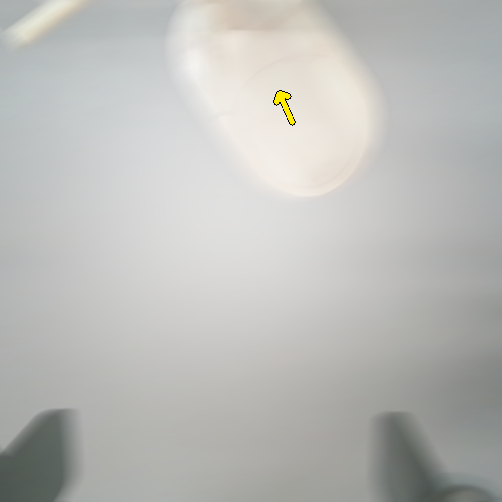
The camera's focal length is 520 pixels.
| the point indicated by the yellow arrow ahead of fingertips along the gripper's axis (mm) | 326 |
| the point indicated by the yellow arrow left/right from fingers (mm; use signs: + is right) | +31 |
